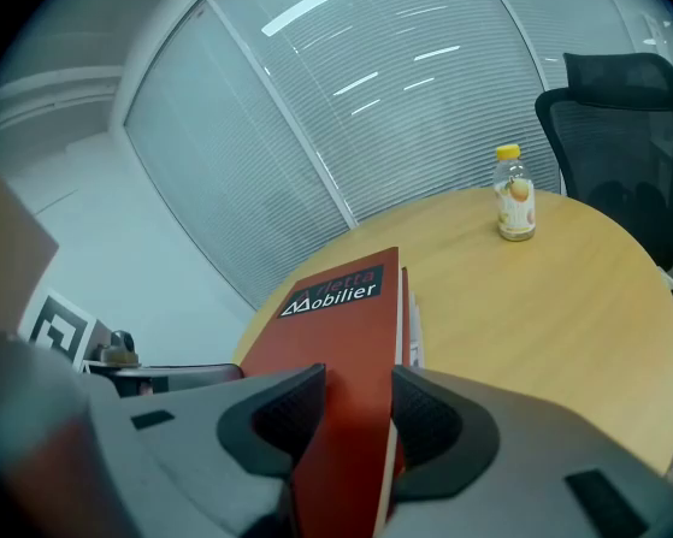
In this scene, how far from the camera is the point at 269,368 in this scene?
143mm

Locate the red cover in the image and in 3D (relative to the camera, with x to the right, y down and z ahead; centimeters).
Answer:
(342,325), at (0.4, 4.3, 13.4)

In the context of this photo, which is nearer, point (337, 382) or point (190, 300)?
point (337, 382)

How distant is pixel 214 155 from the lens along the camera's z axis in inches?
30.87

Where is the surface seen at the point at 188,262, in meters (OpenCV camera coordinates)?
(-1.087, -0.047, 1.155)

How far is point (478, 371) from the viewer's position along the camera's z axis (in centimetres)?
14.6

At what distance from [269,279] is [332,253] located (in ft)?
2.281

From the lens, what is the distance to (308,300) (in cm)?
17.6

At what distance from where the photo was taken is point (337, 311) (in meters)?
0.146

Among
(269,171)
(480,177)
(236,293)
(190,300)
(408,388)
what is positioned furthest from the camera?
(236,293)

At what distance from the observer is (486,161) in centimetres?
54.6

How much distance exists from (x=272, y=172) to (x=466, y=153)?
85.9 cm

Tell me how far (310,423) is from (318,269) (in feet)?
1.817

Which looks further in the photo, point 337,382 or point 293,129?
point 293,129

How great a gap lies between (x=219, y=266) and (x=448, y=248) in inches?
55.89

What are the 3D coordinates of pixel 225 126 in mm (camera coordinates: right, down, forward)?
(-551, -683, 690)

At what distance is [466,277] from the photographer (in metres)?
0.255

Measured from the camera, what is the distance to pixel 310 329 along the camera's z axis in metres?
0.147
